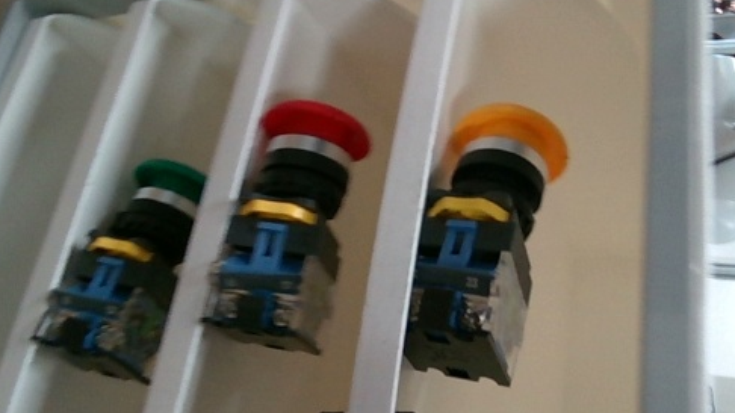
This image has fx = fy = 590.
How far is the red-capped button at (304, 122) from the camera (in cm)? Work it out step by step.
Physical size ≈ 3.5 cm
Endpoints: (267, 112), (369, 139)
Size in pixels = √((369 − 267)² + (139 − 112)²) = 106 px
Distance = focal length × physical size / size in pixels = 590 × 3.5 / 106 = 19.5 cm
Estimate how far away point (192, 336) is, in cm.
16.9
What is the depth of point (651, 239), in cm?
12.4
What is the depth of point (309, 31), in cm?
21.5
